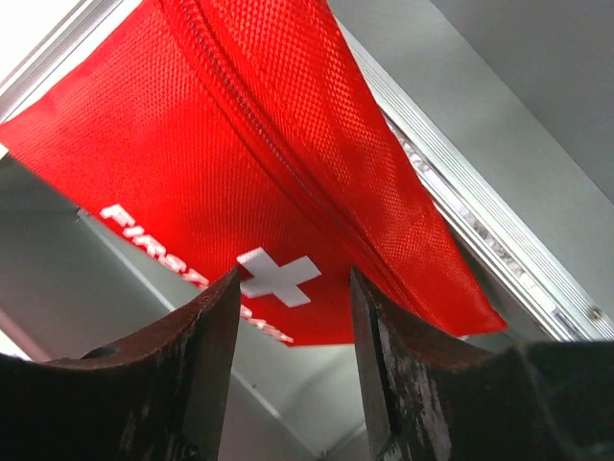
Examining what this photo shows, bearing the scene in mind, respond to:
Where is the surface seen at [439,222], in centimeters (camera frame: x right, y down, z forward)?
(4.7, -0.4, 13.7)

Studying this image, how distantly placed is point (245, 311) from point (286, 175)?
0.259 feet

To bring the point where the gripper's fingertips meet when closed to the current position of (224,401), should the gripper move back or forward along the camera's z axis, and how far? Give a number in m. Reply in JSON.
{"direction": "back", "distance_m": 0.028}

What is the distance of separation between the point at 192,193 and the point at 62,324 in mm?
94

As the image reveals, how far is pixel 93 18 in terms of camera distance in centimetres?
13.8

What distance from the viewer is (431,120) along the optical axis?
130mm

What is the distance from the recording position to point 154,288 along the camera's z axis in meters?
0.241

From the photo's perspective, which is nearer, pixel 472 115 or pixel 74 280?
pixel 472 115

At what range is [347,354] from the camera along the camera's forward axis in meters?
0.255

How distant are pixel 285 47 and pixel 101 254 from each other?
18.2 centimetres

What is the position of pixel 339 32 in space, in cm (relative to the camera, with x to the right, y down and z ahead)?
(0.8, -5.7, 10.7)

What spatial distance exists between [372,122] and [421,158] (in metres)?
0.026

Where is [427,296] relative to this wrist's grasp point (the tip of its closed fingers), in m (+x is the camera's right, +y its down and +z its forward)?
(0.055, 0.007, 0.006)

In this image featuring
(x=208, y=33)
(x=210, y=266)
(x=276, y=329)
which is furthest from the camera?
(x=276, y=329)

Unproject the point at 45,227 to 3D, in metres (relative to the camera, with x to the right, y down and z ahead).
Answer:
(-0.143, -0.003, 0.201)

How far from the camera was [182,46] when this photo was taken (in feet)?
0.336

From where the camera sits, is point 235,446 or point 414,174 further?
point 235,446

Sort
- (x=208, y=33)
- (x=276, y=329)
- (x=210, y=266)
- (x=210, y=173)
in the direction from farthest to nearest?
(x=276, y=329) → (x=210, y=266) → (x=210, y=173) → (x=208, y=33)

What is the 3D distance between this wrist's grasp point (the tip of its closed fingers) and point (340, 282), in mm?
20

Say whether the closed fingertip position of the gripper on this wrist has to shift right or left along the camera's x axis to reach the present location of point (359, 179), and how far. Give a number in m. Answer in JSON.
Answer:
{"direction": "right", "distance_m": 0.023}

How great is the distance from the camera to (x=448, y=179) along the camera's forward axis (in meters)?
0.133

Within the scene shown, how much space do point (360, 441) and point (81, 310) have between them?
0.197 meters

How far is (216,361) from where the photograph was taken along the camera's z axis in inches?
4.34

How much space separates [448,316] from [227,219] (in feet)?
0.334

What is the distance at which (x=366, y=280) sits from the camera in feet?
0.432

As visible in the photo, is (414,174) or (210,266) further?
(210,266)

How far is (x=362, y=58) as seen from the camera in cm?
12.9
